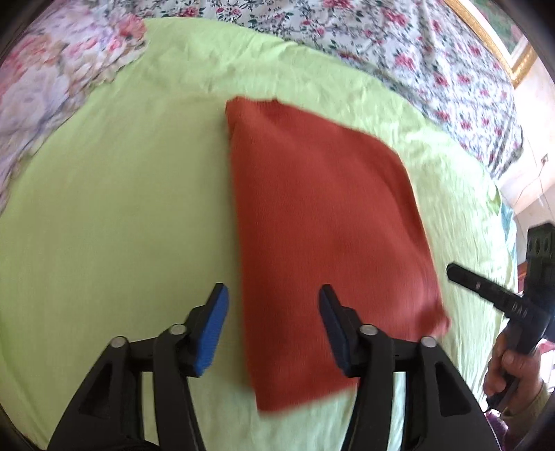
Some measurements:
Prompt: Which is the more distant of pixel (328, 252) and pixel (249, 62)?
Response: Pixel (249, 62) is deeper.

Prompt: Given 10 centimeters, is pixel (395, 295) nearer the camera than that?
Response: no

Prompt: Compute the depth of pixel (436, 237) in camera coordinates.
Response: Its depth is about 29.6 centimeters.

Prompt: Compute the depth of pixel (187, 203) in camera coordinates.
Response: 18.5 centimeters, roughly.

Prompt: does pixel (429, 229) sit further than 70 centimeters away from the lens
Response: no

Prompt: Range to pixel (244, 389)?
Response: The depth is 13.6 centimeters.

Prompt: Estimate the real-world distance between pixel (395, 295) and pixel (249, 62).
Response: Close to 38.8 centimeters.

